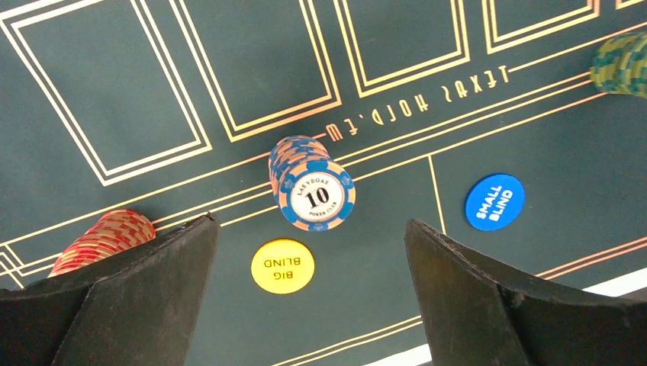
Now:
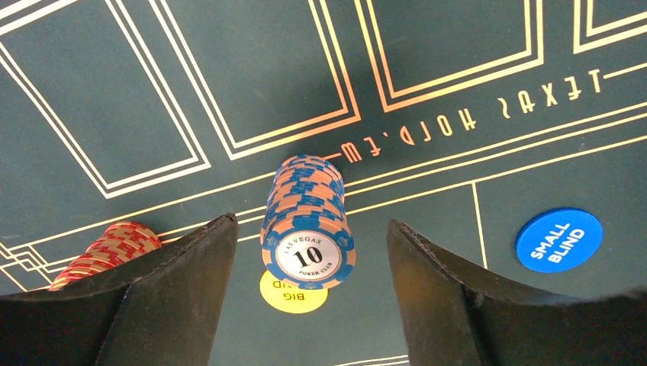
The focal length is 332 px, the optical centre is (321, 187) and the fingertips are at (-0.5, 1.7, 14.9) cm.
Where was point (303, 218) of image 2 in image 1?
[315, 161]
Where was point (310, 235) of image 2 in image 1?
[320, 176]
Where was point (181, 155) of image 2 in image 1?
[184, 138]
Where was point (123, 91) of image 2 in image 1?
[135, 79]
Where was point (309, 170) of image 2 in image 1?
[305, 141]
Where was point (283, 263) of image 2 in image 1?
[296, 205]
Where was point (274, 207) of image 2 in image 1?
[284, 162]
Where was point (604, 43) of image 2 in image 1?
[506, 47]
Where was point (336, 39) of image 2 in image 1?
[321, 35]
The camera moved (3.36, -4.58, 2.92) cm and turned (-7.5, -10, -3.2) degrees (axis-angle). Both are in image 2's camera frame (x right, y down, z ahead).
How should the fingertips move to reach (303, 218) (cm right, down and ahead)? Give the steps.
In image 1: (315, 161)
Lens distortion: small
Without the rotation = (315, 161) rotated by (7.5, 10, 3.2) degrees = (377, 117)
Parallax in y = 117 - 218 = -101 px
Pixels from centre = 117 - 187 = -70 px
Depth = (focal length * move down - pixels from centre * move ahead) / parallax = (332 * (-4.58) - (-70) * 2.92) / (-101) = (-1520.56 - (-204.4)) / (-101) = -1316.16 / (-101) = 13.0 cm
Right of the camera = (x - centre x) * depth / focal length = (303 - 321) * 13.0 / 332 = -0.7 cm
Down from the camera = (y - centre y) * depth / focal length = (218 - 187) * 13.0 / 332 = 1.2 cm
From the fingertips = (right, down, depth) - fingertips = (-0.7, 1.2, 13.0) - (-0.5, 1.7, 14.9) = (-0.2, -0.5, -1.9) cm
Between the fingers? maybe
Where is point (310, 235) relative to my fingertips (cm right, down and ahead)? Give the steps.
In image 1: (320, 176)
Lens distortion: small
Without the rotation = (320, 176) rotated by (7.5, 10, 3.2) degrees = (381, 133)
Parallax in y = 133 - 235 = -102 px
Pixels from centre = 133 - 187 = -54 px
Depth = (focal length * move down - pixels from centre * move ahead) / parallax = (332 * (-4.58) - (-54) * 2.92) / (-102) = (-1520.56 - (-157.68)) / (-102) = -1362.88 / (-102) = 13.4 cm
Right of the camera = (x - centre x) * depth / focal length = (310 - 321) * 13.4 / 332 = -0.4 cm
Down from the camera = (y - centre y) * depth / focal length = (235 - 187) * 13.4 / 332 = 1.9 cm
From the fingertips = (right, down, depth) - fingertips = (-0.4, 1.9, 13.4) - (-0.5, 1.7, 14.9) = (0.1, 0.2, -1.5) cm
Between the fingers? maybe
